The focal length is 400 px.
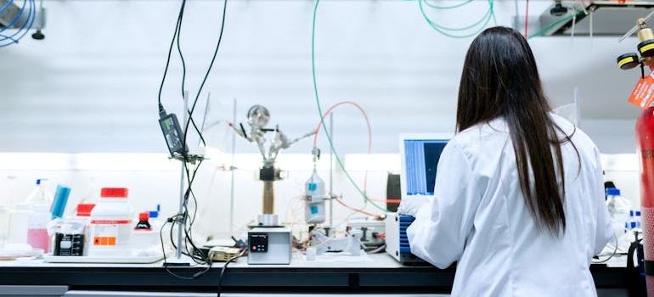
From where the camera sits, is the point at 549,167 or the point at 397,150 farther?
the point at 397,150

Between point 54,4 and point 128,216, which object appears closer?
point 128,216

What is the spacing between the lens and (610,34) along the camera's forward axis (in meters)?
1.99

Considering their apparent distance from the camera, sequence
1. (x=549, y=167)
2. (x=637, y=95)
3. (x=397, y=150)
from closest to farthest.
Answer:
(x=549, y=167), (x=637, y=95), (x=397, y=150)

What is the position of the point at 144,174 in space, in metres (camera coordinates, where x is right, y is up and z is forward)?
(-0.95, -0.14, 2.11)

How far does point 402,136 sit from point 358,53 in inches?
34.7

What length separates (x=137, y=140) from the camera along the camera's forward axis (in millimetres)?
2154

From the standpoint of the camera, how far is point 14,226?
155 centimetres

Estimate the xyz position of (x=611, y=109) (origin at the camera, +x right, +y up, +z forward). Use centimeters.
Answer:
(152, 21, 216)

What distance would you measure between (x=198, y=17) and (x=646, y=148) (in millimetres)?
2107

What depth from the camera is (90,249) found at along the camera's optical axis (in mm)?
1288

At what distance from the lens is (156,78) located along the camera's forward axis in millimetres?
2205

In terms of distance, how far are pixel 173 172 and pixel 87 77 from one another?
732mm

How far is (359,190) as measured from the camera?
81.4 inches

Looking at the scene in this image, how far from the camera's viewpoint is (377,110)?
218 centimetres

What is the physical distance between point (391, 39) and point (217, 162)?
3.84 ft

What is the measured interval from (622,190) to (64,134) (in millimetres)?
2923

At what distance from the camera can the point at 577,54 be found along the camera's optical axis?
221cm

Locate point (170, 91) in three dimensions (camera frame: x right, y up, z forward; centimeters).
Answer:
(-85, 31, 219)

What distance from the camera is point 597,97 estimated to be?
2.16 m

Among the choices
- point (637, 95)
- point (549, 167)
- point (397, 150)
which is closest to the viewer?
point (549, 167)

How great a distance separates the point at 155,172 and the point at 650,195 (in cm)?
204
